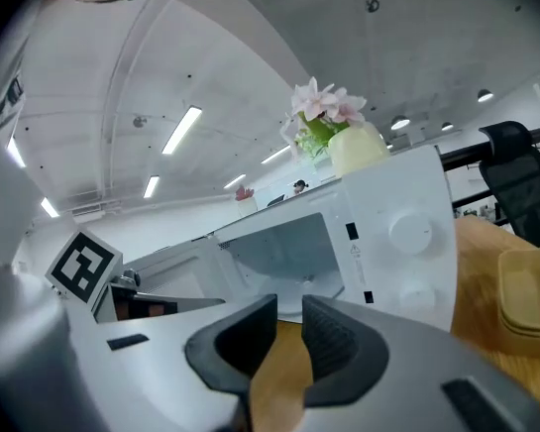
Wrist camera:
the spot at x=380, y=230 depth from viewpoint (cm): 12.0
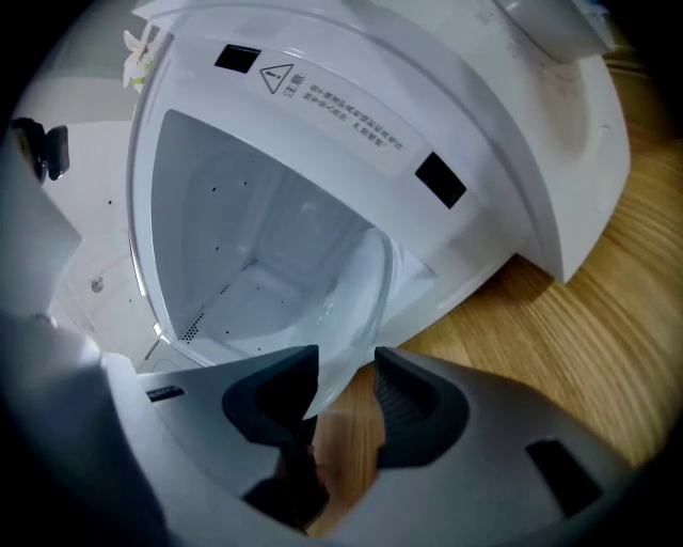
the spot at x=343, y=133 depth from viewpoint (cm): 4.7
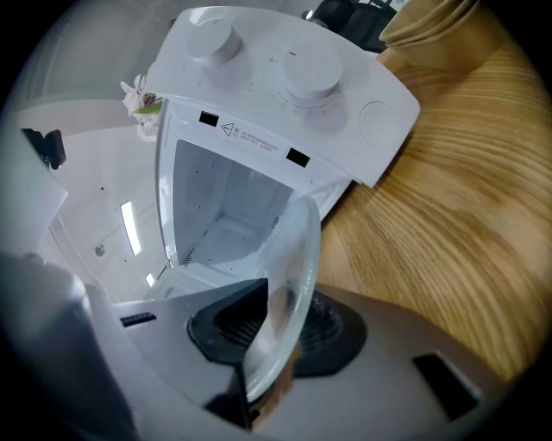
the spot at x=265, y=134 depth from viewpoint (cm): 11.1
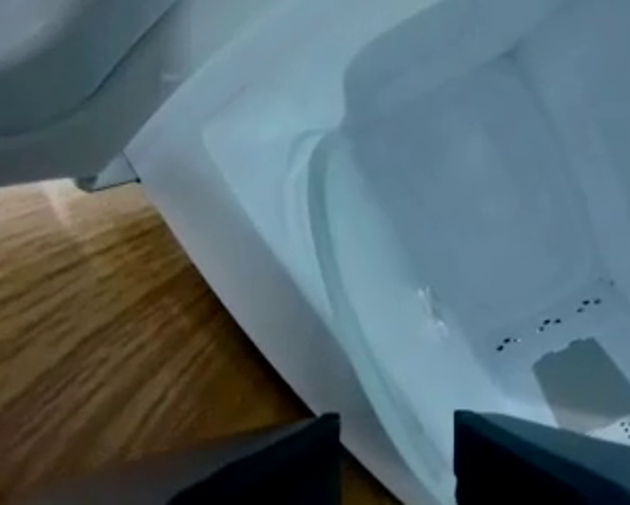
the spot at x=408, y=107 depth from viewpoint (cm): 26.7
